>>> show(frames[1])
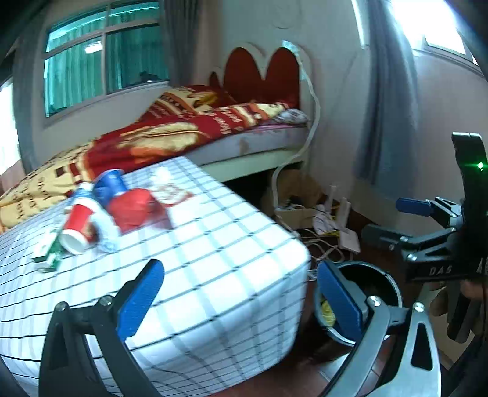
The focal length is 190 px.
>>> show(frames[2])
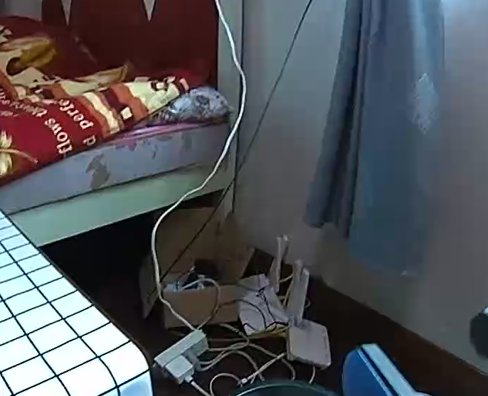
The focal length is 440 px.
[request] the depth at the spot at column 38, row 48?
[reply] About 1460 mm.
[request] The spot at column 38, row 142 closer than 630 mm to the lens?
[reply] No.
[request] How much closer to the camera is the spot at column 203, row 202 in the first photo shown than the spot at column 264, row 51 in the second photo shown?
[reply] 826 mm.
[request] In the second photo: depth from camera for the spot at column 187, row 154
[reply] About 1146 mm.
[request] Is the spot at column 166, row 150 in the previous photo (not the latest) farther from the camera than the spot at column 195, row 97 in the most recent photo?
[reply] No.
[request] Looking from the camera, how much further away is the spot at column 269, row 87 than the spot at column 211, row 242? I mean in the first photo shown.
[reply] About 785 mm.
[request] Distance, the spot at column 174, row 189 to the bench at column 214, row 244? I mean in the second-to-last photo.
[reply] About 131 mm.
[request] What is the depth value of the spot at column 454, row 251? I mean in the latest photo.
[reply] About 904 mm.
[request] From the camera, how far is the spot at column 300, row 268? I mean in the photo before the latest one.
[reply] About 207 mm.
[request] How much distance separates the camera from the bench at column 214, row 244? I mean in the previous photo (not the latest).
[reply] About 232 mm.
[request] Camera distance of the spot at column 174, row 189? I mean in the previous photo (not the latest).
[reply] About 303 mm.
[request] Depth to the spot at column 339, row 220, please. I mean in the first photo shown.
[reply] About 846 mm.
